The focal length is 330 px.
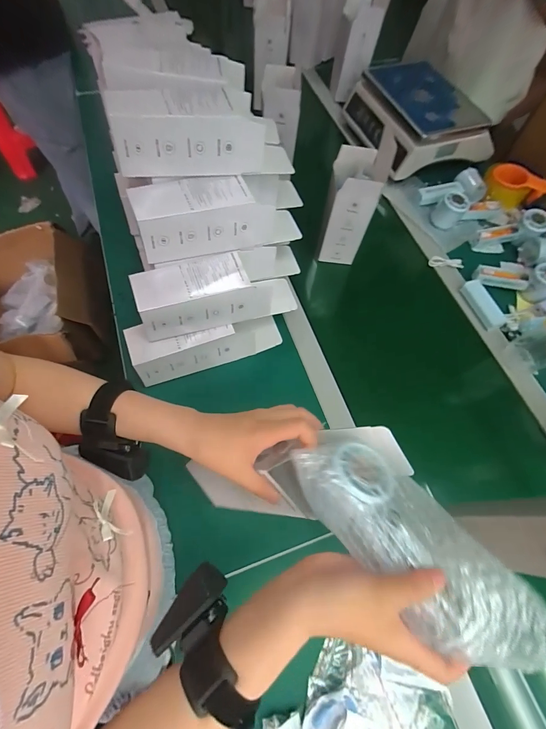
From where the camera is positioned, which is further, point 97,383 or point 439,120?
point 439,120

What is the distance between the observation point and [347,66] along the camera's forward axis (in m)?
0.999

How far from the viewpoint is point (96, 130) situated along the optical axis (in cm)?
91.6

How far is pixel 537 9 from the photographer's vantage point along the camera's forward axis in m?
0.694

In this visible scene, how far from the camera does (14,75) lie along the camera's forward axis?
2.830ft

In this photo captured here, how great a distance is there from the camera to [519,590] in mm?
230

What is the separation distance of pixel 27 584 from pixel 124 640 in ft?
0.537

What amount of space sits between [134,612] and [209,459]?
0.481ft

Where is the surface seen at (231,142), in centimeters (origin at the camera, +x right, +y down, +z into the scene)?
(-5.7, -29.9, 44.4)

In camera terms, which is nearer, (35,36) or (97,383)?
(97,383)

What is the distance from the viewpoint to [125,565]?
0.277 meters

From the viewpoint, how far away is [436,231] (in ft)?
2.477

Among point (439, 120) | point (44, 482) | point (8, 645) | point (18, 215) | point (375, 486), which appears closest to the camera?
point (8, 645)

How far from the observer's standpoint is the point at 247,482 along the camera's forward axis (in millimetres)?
304

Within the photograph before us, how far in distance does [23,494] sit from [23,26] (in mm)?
1211

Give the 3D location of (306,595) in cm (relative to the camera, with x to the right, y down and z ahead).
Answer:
(2.5, 16.9, 24.1)

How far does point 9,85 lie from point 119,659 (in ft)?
4.222

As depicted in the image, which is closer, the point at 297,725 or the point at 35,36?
the point at 297,725

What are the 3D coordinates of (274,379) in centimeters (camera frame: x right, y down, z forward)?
(0.3, 2.9, 61.8)

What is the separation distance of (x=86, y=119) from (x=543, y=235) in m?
1.185

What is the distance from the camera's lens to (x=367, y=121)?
85.3cm

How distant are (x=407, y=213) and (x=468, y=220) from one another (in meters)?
0.134

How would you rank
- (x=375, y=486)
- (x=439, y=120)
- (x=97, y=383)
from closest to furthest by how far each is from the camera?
(x=375, y=486)
(x=97, y=383)
(x=439, y=120)
